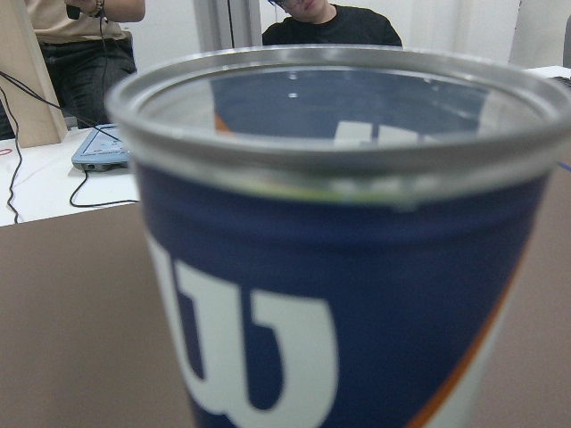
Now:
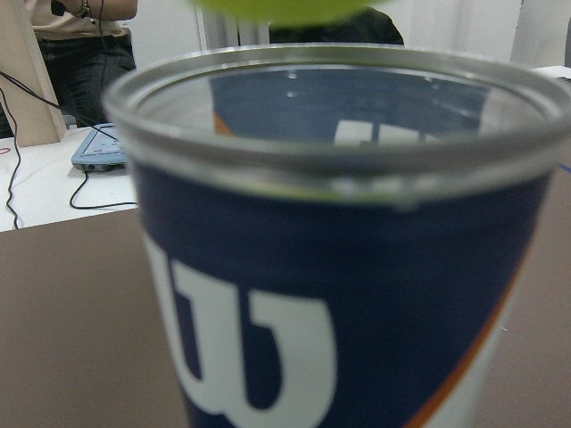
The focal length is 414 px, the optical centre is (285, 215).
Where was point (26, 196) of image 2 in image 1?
[27, 195]
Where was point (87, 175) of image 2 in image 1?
[87, 174]
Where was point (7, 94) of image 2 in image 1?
[9, 96]
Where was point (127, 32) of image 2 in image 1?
[127, 35]
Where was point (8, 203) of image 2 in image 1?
[9, 202]
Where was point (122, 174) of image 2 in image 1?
[122, 173]
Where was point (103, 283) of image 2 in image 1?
[101, 274]
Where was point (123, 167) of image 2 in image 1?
[123, 166]
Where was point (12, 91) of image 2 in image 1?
[13, 92]
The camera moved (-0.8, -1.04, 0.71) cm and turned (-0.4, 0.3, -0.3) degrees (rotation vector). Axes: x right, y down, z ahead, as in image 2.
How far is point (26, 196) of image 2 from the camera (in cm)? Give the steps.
In image 1: (27, 195)
Lens distortion: small
With the camera's turn undone = (27, 195) rotated by (0.4, -0.3, 0.3) degrees = (24, 191)
Shift in y = 191 - 196 = -5 px, too small to triangulate
Estimated depth: about 77.4 cm
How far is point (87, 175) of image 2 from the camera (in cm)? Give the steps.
In image 1: (87, 174)
Lens distortion: small
With the camera's turn undone = (87, 174) rotated by (0.4, -0.3, 0.3) degrees = (84, 170)
Shift in y = 170 - 175 = -5 px, too small to triangulate
Estimated depth: about 83.5 cm
